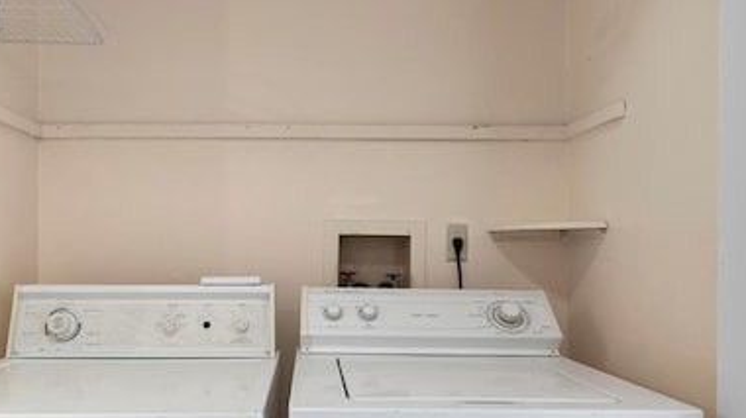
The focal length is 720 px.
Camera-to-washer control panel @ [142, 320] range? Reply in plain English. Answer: Approximately 6.2 feet.
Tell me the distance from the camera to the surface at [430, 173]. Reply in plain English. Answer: It's about 7.2 feet away.
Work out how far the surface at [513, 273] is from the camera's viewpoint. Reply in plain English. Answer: About 7.2 feet.
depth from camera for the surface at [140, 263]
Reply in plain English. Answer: Somewhere near 7.2 feet.
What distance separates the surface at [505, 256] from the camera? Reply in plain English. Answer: It's about 7.2 feet away.
